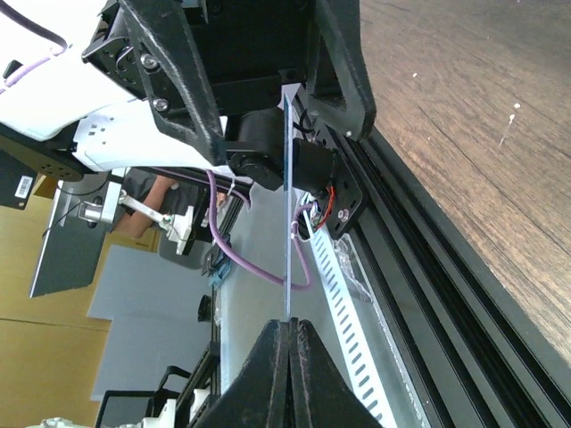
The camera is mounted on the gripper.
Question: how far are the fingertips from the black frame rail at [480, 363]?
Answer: about 7.6 inches

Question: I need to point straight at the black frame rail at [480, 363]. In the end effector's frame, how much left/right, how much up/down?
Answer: 5.0 inches right; 4.4 inches down

